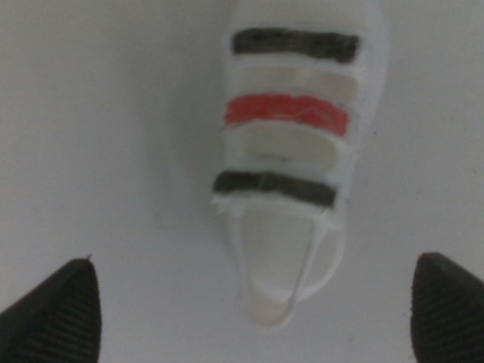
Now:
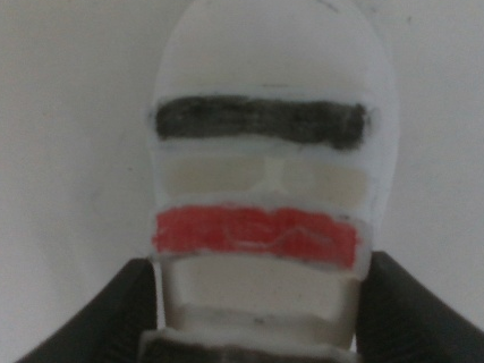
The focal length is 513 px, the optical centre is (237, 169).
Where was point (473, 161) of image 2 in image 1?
[451, 74]
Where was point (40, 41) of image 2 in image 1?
[158, 4]
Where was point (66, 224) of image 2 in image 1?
[174, 130]
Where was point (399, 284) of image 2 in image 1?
on the gripper
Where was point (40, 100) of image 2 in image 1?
[158, 44]
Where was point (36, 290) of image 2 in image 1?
[154, 178]
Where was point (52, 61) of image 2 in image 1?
[166, 17]
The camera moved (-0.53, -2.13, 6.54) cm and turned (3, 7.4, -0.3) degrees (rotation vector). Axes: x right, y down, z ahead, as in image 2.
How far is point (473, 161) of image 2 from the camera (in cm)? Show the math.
In image 1: (451, 74)
Lens distortion: small
Corrected for the turn = (451, 74) rotated by (-3, -7.4, 0.3) degrees = (376, 106)
Shift in x = 376 - 473 = -97 px
Pixels from centre = 376 - 237 = 139 px
Depth = (focal length * move right - pixels from centre * move ahead) / shift = (513 * (-0.53) - 139 * 6.54) / (-97) = (-271.89 - 909.06) / (-97) = -1180.95 / (-97) = 12.2 cm
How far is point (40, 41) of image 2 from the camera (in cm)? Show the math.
In image 1: (158, 4)
Lens distortion: small
Corrected for the turn = (158, 4) rotated by (-3, -7.4, 0.3) degrees = (91, 28)
Shift in x = 91 - 40 = 51 px
Pixels from centre = 91 - 237 = -146 px
Depth = (focal length * move right - pixels from centre * move ahead) / shift = (513 * (-0.53) - (-146) * 6.54) / 51 = (-271.89 - (-954.84)) / 51 = 682.95 / 51 = 13.4 cm
